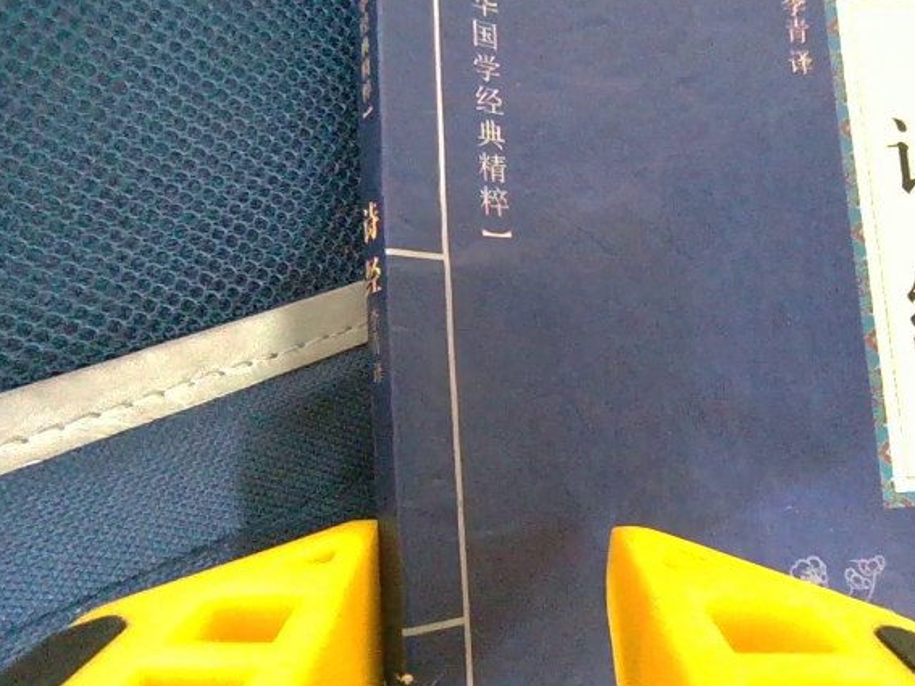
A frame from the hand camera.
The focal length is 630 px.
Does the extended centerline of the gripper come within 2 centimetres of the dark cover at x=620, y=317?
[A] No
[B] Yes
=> A
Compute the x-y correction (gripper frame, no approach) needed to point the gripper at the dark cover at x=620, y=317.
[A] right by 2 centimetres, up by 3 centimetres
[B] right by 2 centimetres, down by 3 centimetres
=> A
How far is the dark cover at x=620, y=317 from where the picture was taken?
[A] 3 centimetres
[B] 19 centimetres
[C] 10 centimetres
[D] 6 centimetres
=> C
